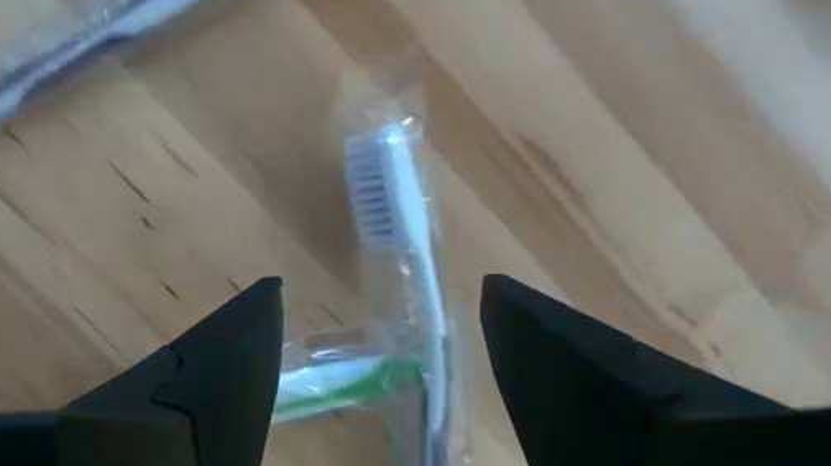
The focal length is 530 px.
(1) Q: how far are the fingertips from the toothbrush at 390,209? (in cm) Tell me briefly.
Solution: Right now, the toothbrush at 390,209 is 3.3 cm from the gripper tips.
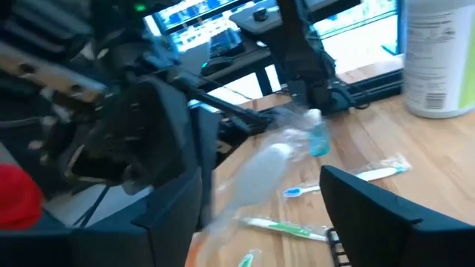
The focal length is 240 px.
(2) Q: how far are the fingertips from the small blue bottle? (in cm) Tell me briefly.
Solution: Right now, the small blue bottle is 35.4 cm from the gripper tips.
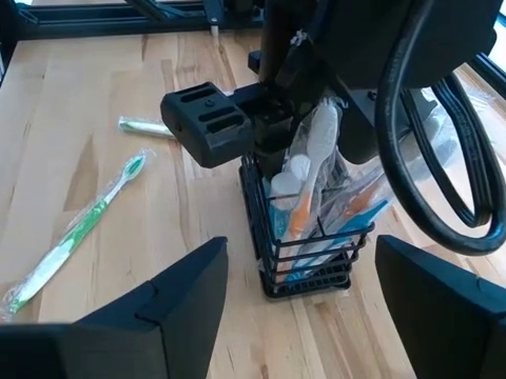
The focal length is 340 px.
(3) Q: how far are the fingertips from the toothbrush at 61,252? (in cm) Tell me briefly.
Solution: Right now, the toothbrush at 61,252 is 29.1 cm from the gripper tips.
